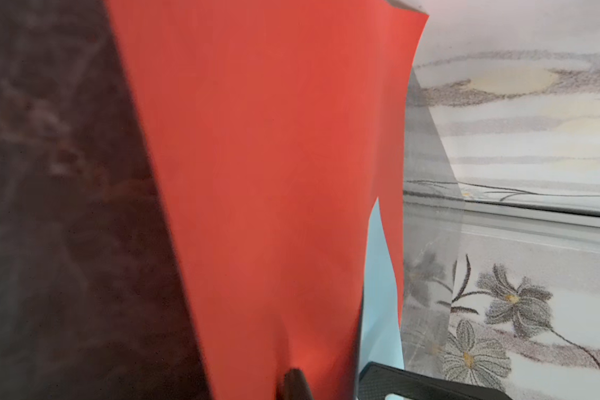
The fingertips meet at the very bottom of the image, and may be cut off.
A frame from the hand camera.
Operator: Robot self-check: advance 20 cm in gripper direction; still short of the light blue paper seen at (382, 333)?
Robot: Nope
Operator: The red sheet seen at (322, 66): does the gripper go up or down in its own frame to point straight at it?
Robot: up
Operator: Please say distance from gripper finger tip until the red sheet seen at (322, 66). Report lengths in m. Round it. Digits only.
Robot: 0.08
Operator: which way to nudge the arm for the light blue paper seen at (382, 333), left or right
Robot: right
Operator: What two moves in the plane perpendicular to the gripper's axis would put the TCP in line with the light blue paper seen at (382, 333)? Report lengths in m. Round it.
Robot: right by 0.06, down by 0.06
